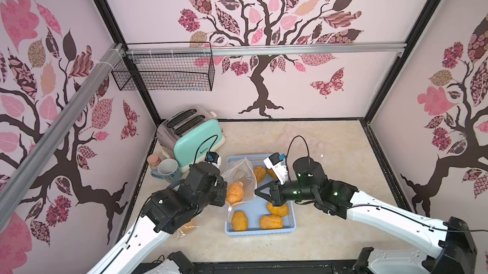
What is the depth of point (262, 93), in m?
1.162
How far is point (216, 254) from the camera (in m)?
0.808
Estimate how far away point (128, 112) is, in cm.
99.1
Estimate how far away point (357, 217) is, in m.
0.521
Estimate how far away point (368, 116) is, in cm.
124.0
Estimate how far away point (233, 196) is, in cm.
71.1
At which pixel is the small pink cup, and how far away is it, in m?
(154, 159), 0.933 m
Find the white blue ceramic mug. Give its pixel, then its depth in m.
(167, 167), 0.944 m
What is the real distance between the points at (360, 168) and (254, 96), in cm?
63.2
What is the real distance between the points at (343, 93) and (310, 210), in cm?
64.9
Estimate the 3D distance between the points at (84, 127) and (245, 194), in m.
0.583
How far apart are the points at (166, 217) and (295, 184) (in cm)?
34.4
